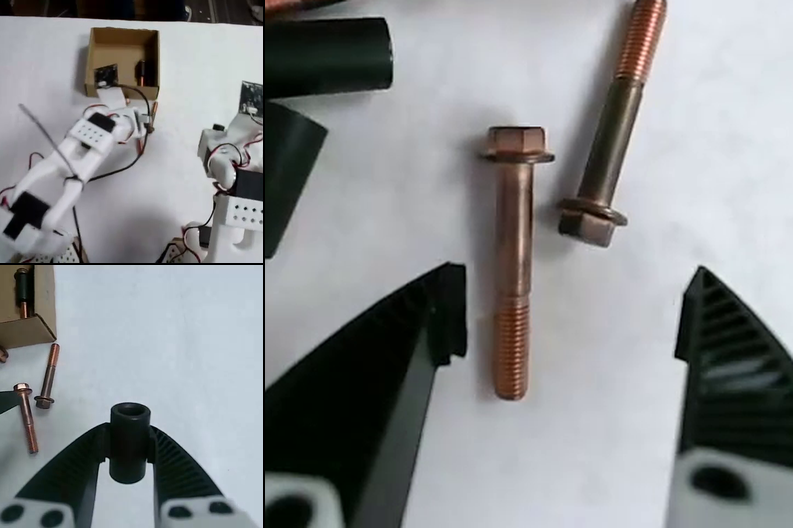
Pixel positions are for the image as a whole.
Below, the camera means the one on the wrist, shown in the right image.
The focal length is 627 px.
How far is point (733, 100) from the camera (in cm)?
20.9
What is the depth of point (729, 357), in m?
0.097
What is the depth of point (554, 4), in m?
0.193
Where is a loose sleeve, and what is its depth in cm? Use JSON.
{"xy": [315, 58], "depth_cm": 15.5}
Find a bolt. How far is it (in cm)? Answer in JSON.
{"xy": [511, 256], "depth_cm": 17.6}
